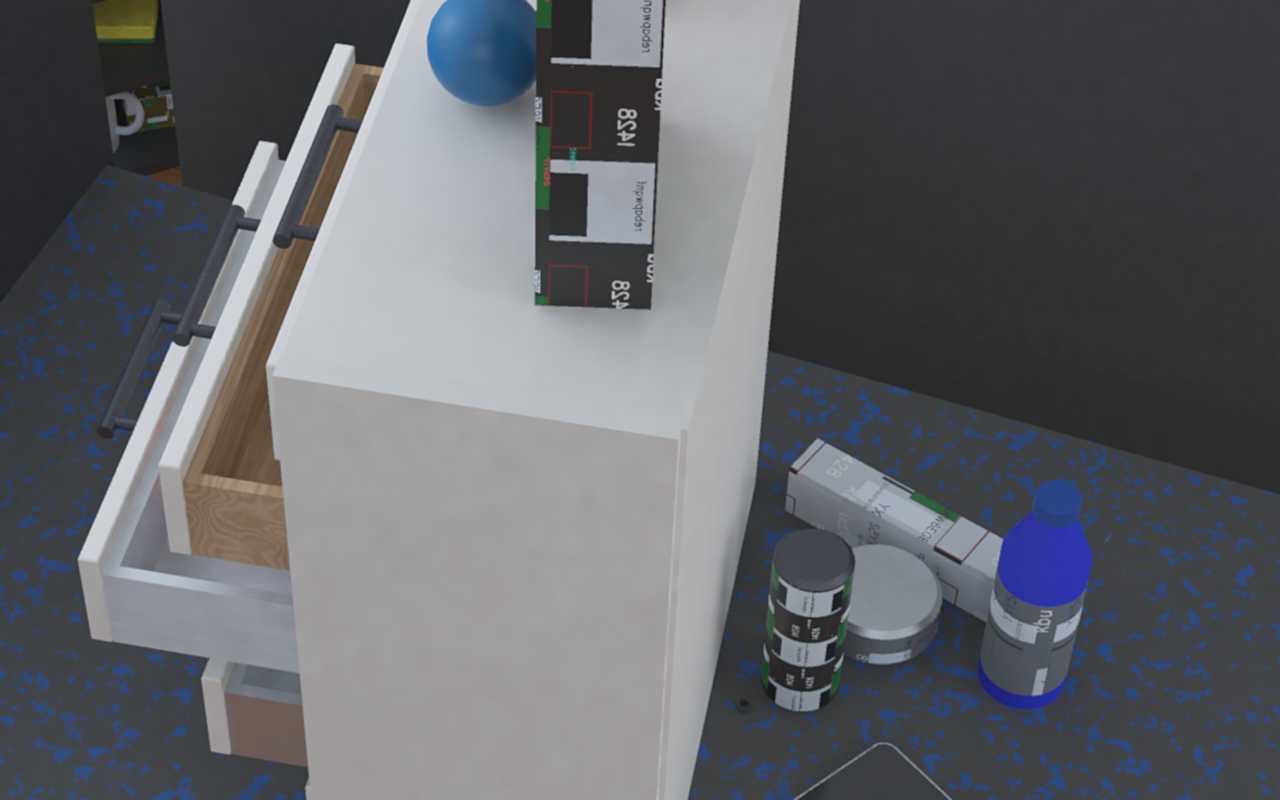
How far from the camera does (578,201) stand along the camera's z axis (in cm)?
138.7

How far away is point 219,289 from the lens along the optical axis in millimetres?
1743

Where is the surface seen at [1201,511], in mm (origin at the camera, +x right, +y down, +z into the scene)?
(405, 80, 1998)

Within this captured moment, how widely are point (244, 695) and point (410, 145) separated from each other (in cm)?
35.4

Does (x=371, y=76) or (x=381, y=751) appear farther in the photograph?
(x=371, y=76)

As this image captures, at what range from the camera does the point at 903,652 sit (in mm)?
1880

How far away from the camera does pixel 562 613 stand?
1.492 m

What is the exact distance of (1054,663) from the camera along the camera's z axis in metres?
1.837

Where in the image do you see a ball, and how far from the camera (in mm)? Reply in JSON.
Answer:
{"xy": [483, 49], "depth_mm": 1502}

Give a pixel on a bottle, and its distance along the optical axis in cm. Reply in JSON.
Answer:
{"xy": [1036, 601], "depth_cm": 178.8}

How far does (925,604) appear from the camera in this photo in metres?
1.883

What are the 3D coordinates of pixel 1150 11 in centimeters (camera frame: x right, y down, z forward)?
(35.8, -27.2, 194.1)

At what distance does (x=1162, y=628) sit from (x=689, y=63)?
1.938ft

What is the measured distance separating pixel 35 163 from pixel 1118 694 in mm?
897

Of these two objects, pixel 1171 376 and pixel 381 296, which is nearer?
pixel 381 296

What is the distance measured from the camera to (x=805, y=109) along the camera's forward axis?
6.934 feet

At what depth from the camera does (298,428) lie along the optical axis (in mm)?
1425

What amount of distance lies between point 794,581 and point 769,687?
0.384 feet

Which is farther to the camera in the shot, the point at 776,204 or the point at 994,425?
the point at 994,425
